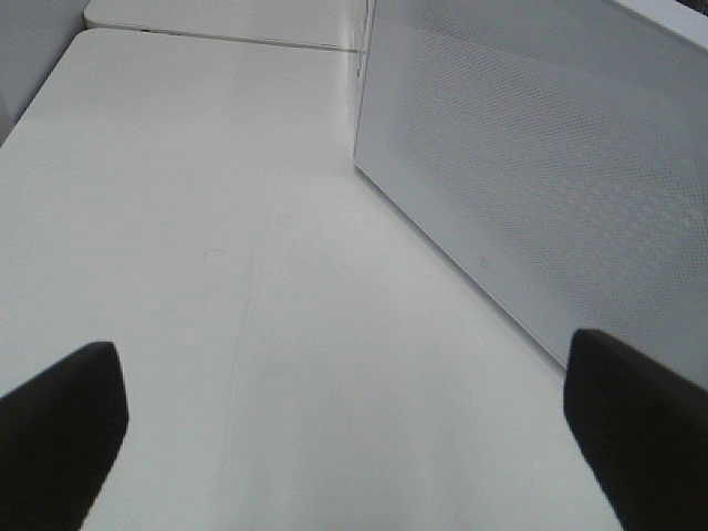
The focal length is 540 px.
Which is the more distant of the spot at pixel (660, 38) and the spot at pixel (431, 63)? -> The spot at pixel (431, 63).
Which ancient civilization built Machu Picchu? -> The Inca
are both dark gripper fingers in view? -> Yes, one on each side.
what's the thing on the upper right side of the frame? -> It's a grey panel with a fine perforated or mesh-like texture, standing up from the white surface.
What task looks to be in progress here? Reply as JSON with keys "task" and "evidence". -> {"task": "unclear", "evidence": "gripper is open over an empty white surface, no object being handled"}
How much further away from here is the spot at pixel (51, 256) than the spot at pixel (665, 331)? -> 4.4 inches.
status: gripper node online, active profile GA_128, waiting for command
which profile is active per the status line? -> The active profile is GA_128.
